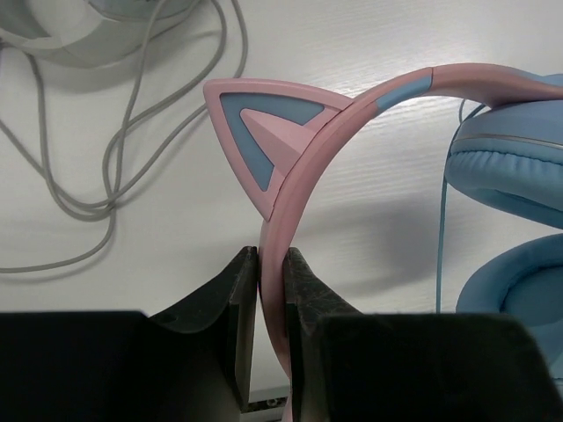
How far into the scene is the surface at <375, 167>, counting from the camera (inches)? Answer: About 11.0 inches
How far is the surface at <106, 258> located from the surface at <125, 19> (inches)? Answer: About 7.4 inches
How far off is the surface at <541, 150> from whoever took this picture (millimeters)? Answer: About 123 millimeters
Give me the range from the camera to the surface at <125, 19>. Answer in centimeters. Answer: About 24.1 centimeters
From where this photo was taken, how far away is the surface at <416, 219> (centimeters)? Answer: About 27.6 centimeters
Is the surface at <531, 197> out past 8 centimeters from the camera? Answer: Yes
